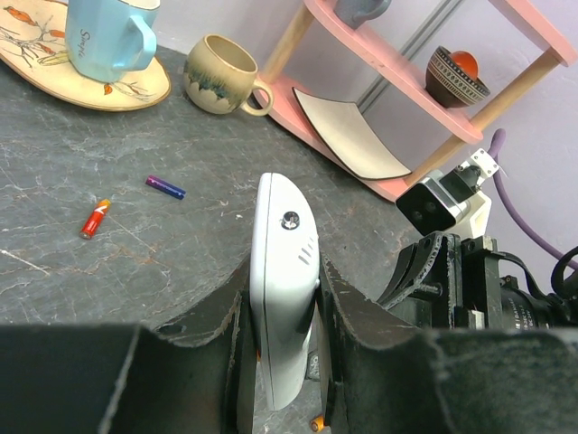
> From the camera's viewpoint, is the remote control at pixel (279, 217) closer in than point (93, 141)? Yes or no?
Yes
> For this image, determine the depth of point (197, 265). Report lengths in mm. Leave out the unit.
360
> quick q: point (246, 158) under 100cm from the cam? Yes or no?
Yes
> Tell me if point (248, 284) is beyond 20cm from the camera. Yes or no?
No
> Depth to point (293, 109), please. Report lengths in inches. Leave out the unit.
25.3
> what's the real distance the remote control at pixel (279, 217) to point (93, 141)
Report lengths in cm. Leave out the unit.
36.3
